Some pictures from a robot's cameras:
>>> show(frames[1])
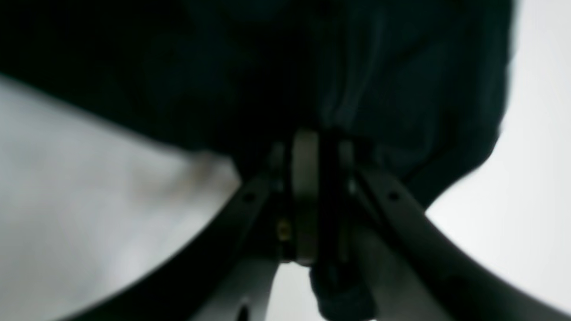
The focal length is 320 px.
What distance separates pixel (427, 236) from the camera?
The depth of pixel (427, 236) is 2.6 in.

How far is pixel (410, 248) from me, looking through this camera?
From the lens, pixel (410, 248) is about 2.4 in away.

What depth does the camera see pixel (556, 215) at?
The camera depth at pixel (556, 215) is 8.2 in.

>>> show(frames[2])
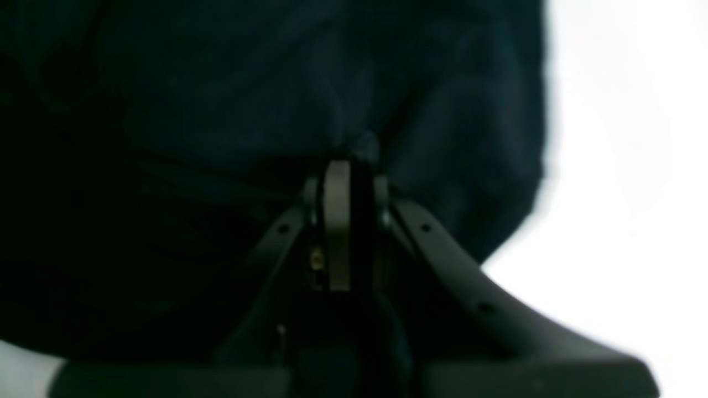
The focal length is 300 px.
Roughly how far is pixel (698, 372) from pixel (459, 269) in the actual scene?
In the real scene, pixel (698, 372) and pixel (459, 269) are separated by 10.5 in, point to point.

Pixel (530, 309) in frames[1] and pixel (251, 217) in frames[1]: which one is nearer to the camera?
In the depth comparison of pixel (530, 309) in frames[1] and pixel (251, 217) in frames[1], the closer one is pixel (530, 309) in frames[1].

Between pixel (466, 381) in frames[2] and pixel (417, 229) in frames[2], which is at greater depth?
Checking pixel (466, 381) in frames[2] against pixel (417, 229) in frames[2], the farther from the camera turns out to be pixel (417, 229) in frames[2].

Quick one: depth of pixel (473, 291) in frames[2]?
The estimated depth of pixel (473, 291) in frames[2] from the camera is 2.4 in.

